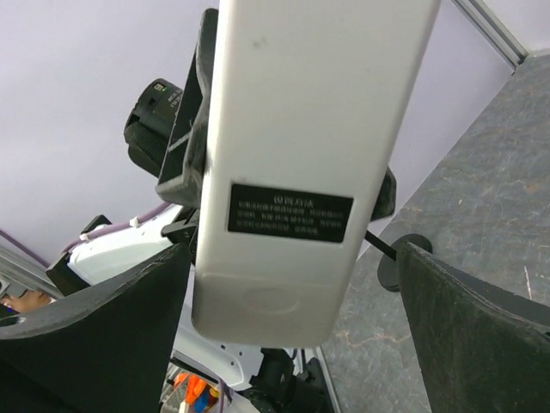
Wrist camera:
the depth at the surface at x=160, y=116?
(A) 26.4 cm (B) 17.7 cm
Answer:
A
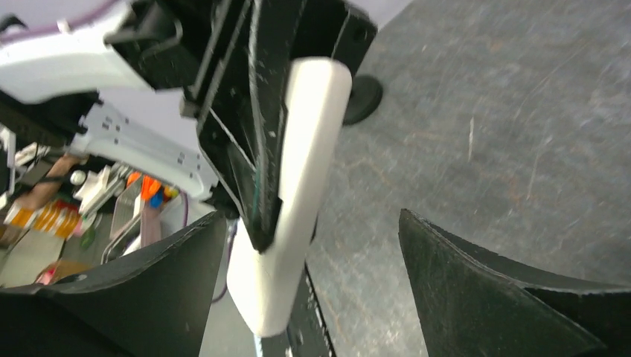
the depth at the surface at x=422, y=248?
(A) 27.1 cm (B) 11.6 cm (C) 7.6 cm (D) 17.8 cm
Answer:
B
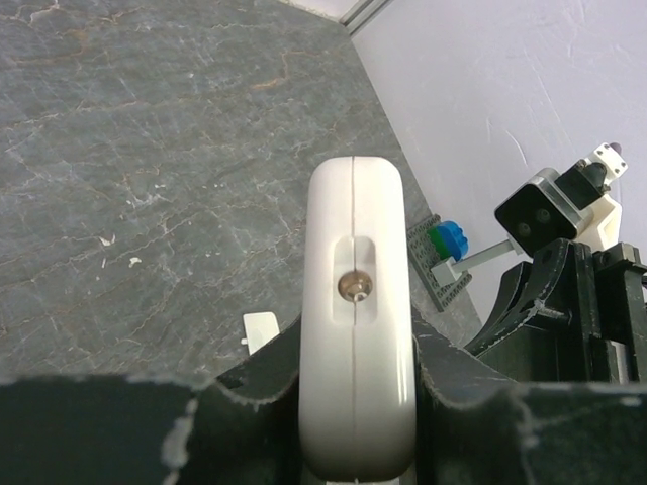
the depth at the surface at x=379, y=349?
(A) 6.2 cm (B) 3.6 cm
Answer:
A
